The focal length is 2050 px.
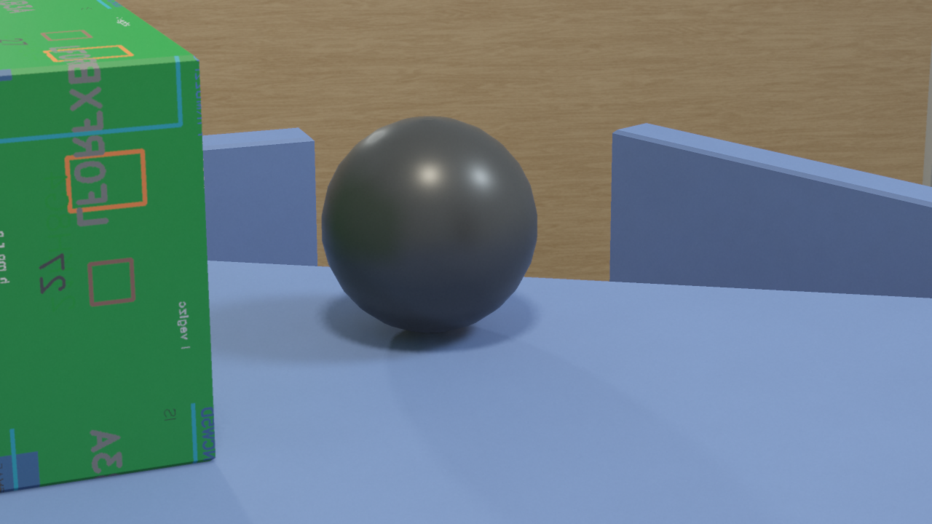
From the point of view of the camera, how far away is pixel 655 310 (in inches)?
16.59

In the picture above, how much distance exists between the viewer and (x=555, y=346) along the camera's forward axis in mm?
400

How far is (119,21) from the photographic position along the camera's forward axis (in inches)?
13.89

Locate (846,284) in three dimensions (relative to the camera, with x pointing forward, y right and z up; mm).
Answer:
(525, 98, -6)

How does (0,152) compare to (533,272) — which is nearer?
(0,152)

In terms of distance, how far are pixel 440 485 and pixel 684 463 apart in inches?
1.64

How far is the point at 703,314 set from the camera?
16.50 inches

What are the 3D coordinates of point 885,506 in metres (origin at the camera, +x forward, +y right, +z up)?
(0.326, 0.067, -0.039)

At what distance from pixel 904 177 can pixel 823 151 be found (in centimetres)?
20.5

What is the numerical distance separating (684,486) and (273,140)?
257 mm

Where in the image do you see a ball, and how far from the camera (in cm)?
(429,224), 38.4 cm

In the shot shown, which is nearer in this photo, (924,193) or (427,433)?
(427,433)

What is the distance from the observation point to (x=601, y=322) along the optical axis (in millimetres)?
414

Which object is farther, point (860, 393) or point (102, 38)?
point (860, 393)

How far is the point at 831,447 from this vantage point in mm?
350

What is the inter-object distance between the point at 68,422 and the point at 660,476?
0.319ft

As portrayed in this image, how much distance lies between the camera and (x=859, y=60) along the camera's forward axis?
456.8 centimetres

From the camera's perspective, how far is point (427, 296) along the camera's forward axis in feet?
1.28
